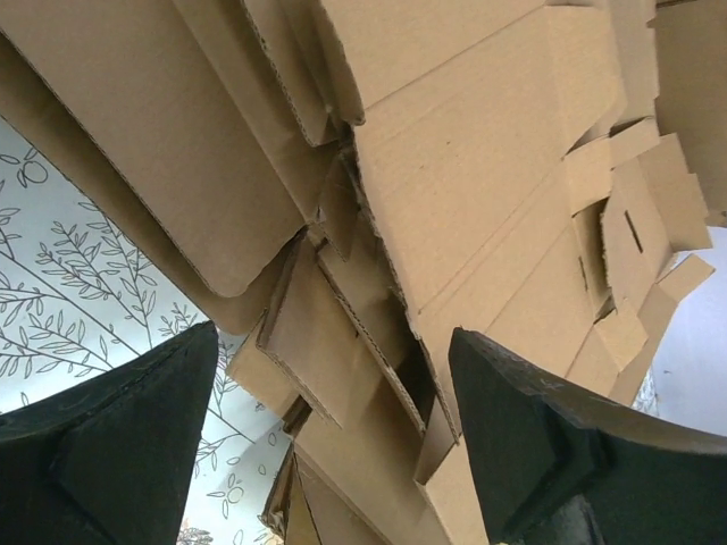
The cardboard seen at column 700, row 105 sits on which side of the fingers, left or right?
right
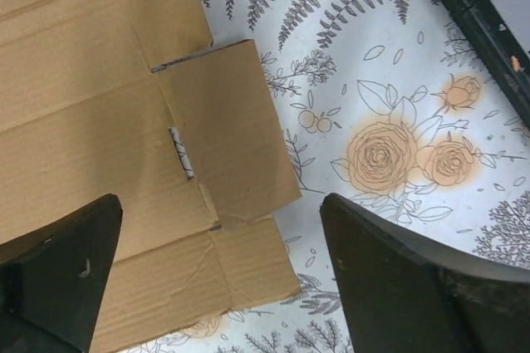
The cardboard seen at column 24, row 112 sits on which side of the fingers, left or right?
left
